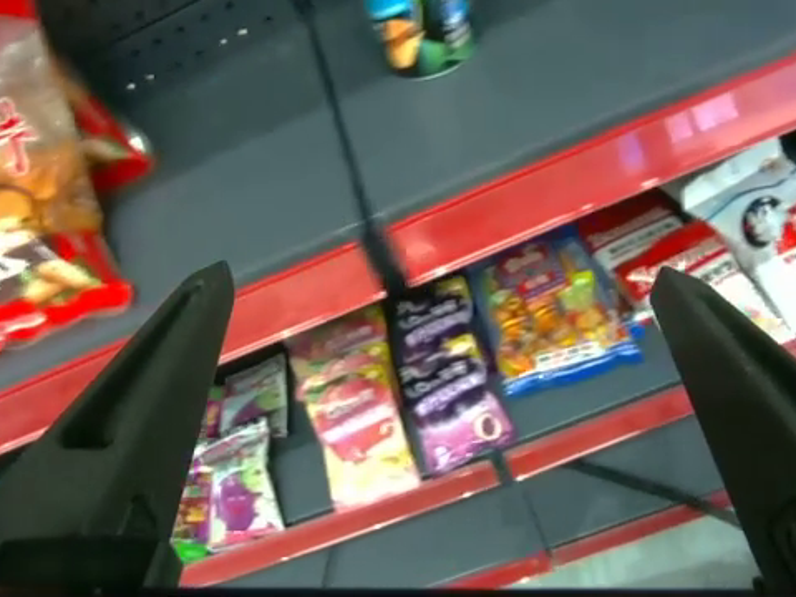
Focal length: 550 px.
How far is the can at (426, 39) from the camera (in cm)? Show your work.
Physical size ≈ 6.2 cm
Endpoints: (382, 39), (473, 39)
Apparent size = 473 - 382 = 91 px
Depth = focal length × physical size / apparent size = 550 × 6.2 / 91 = 37.5 cm
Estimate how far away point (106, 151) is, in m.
0.435
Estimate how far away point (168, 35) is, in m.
0.489
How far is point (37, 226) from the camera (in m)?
0.349
